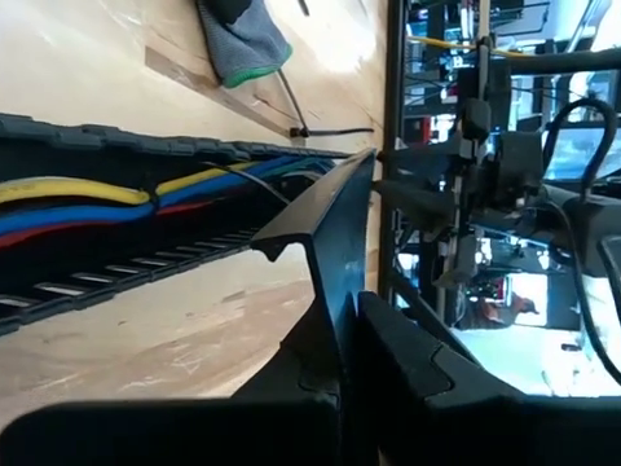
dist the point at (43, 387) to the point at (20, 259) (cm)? around 5.1 cm
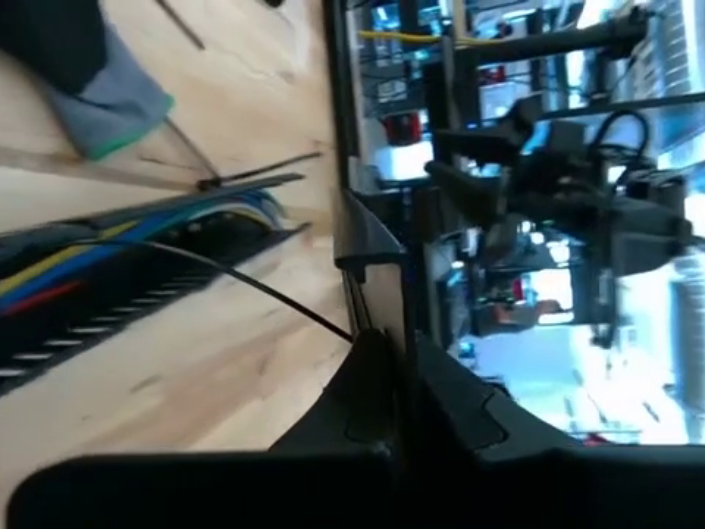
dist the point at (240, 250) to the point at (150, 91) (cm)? around 15.0 cm
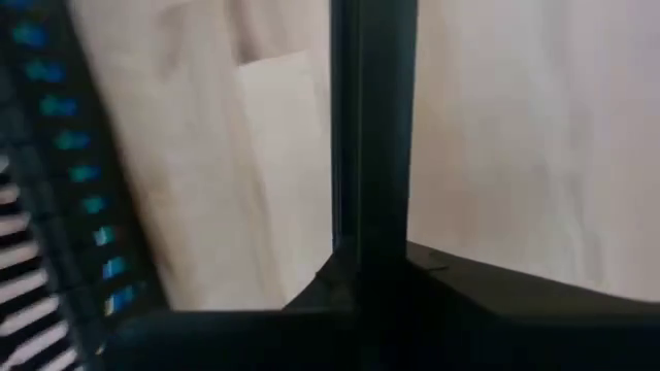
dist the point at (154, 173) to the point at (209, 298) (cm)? around 6.8 cm
